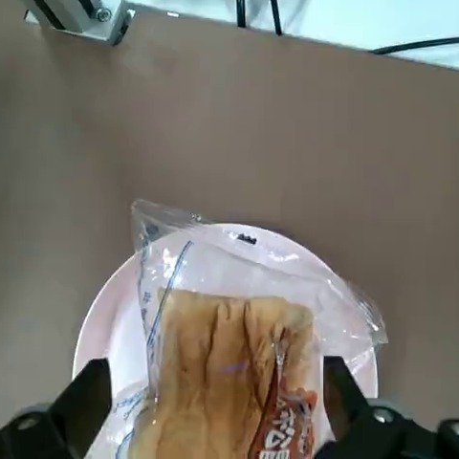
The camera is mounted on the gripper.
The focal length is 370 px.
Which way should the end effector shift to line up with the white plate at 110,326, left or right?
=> left
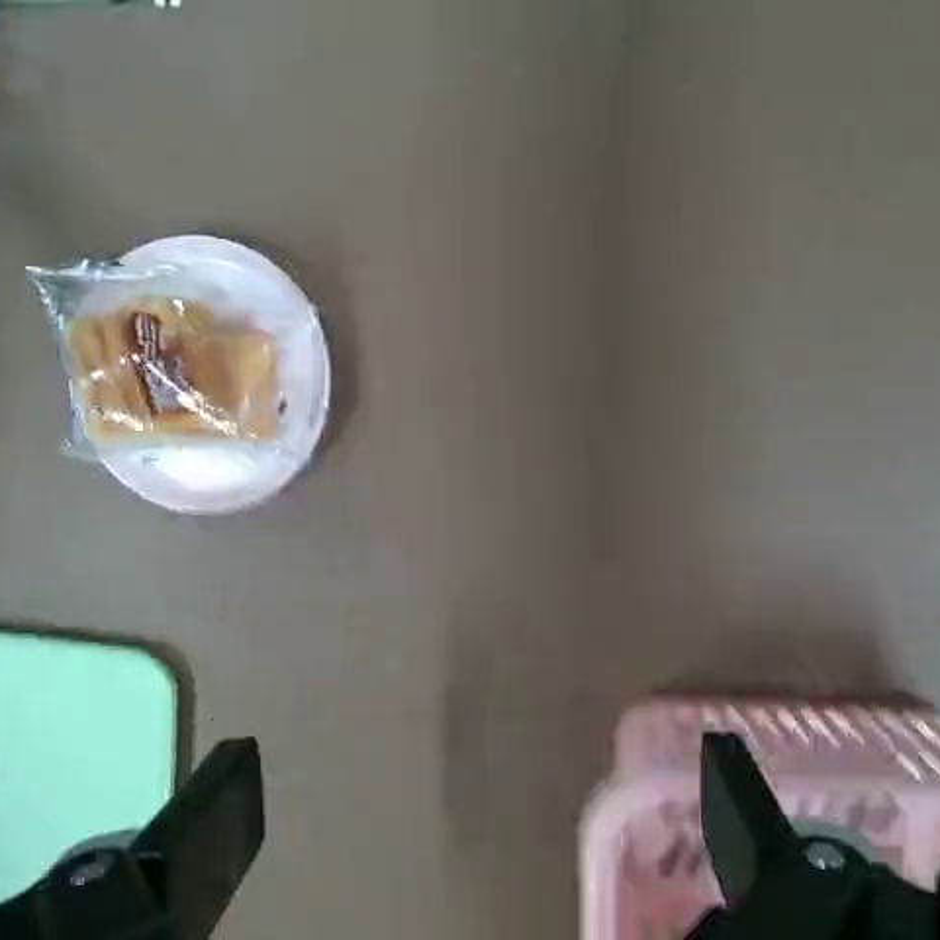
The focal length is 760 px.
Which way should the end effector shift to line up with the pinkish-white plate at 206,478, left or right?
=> left
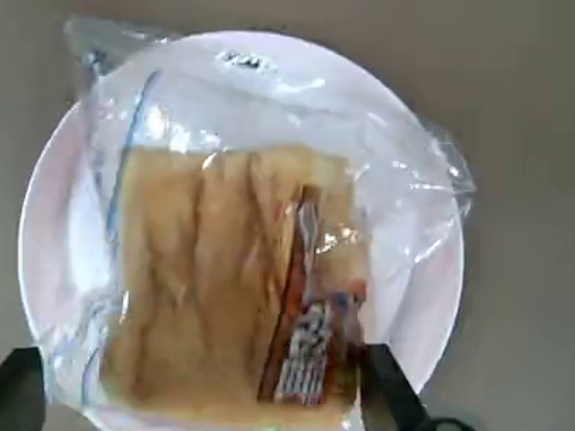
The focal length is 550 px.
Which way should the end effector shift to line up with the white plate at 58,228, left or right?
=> left
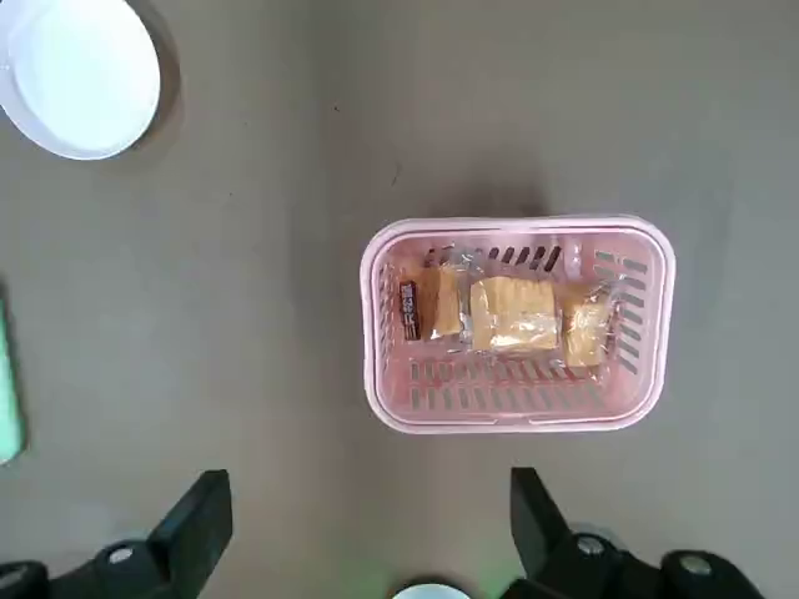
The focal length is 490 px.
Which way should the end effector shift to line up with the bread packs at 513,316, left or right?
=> right
